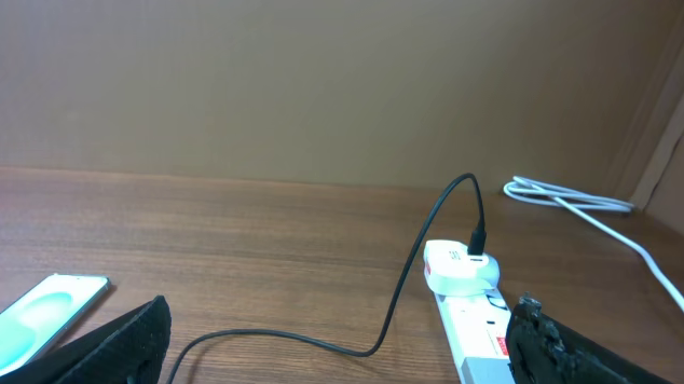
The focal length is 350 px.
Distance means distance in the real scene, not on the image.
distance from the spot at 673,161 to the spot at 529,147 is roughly 227mm
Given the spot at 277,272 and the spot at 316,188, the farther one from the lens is the spot at 316,188.
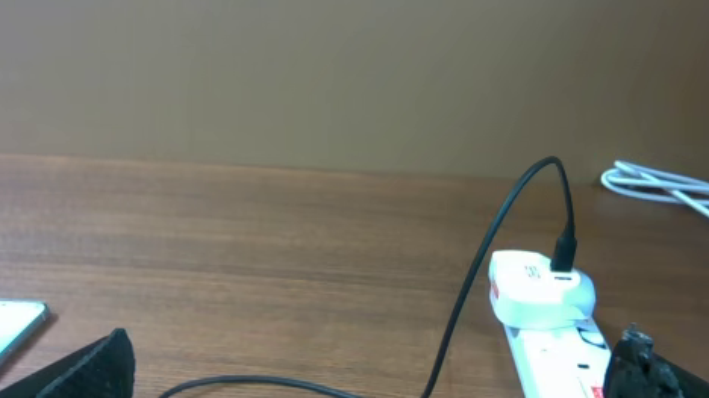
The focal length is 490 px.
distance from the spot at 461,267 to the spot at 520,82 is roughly 265mm
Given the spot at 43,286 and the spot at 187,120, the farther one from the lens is the spot at 187,120.
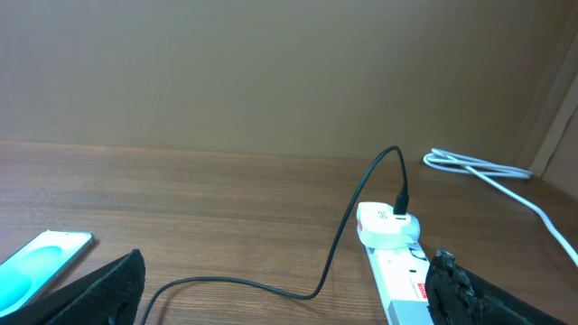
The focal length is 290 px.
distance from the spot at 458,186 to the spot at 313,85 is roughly 341mm
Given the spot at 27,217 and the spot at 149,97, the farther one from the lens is the spot at 149,97.
